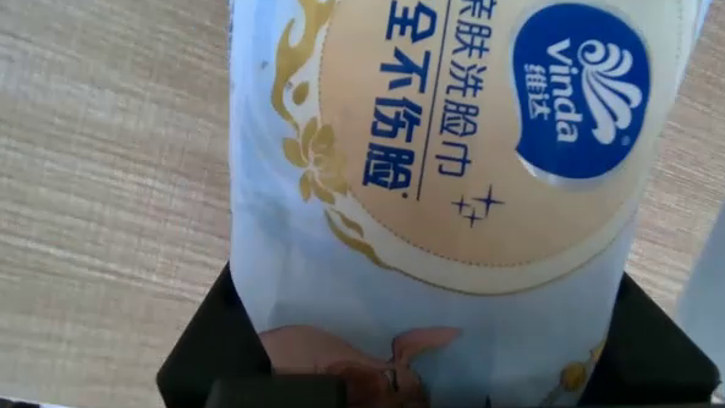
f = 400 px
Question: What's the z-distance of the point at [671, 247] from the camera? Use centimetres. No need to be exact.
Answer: 18 cm

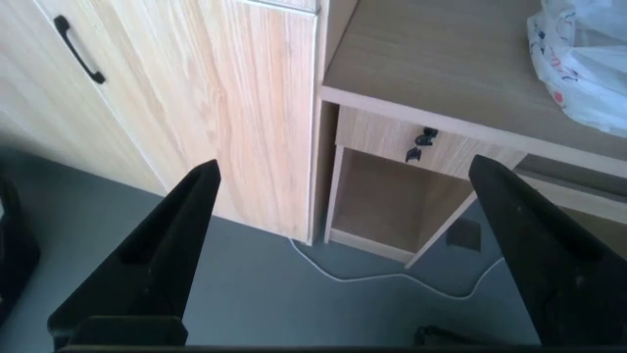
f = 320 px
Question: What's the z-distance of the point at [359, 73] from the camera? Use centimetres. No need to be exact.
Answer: 47 cm

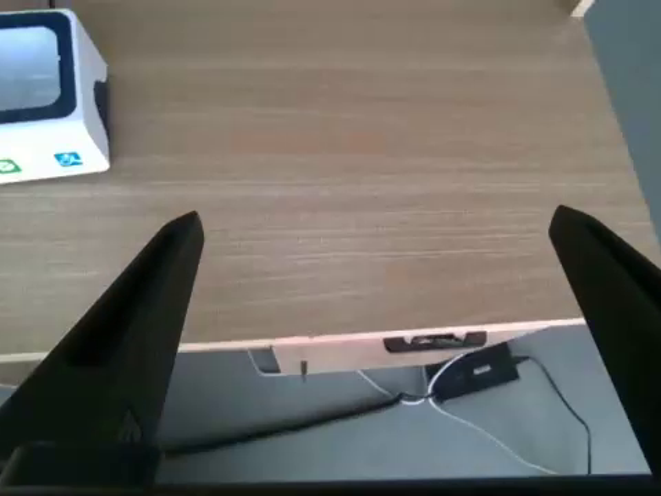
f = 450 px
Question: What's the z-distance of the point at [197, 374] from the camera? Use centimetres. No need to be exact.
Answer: 99 cm

